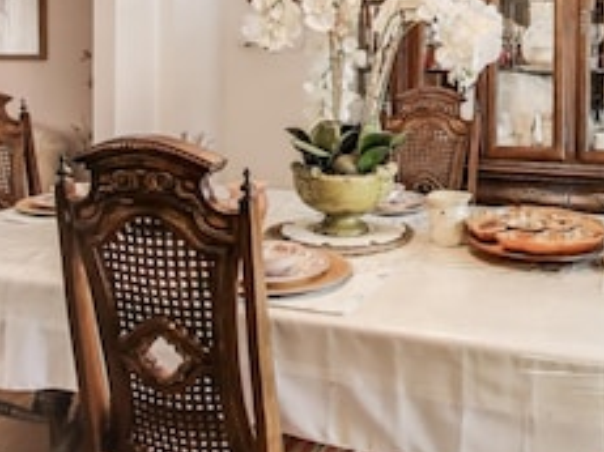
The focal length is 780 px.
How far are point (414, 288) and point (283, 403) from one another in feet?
1.08

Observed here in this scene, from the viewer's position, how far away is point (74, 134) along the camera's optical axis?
14.1ft

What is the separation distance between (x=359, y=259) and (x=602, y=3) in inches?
76.1

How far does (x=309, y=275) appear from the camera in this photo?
5.10ft

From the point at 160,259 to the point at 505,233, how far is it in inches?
33.0

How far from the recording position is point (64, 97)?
15.2 ft

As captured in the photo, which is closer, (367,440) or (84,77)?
(367,440)

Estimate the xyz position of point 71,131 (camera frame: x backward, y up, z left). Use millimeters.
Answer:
(-4312, 528, 1232)

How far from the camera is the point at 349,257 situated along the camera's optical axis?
1793 millimetres

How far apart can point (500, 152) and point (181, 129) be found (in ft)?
5.43

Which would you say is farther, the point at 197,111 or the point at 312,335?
the point at 197,111

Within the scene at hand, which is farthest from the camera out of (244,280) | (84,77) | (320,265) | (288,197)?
(84,77)

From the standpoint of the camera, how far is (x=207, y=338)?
4.30ft

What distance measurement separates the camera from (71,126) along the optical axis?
4.57 metres

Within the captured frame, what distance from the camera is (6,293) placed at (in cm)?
169

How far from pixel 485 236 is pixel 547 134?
1519 millimetres

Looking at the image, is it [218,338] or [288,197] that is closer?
[218,338]

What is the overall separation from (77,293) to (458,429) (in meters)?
0.68

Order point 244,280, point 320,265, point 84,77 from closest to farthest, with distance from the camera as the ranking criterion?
point 244,280
point 320,265
point 84,77

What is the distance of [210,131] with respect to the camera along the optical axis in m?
4.22

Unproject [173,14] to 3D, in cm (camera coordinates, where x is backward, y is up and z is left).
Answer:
(-377, 104, 62)

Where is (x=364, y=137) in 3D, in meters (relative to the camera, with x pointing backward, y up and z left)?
(-1.87, 0.22, -0.15)

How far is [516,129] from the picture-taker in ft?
10.5
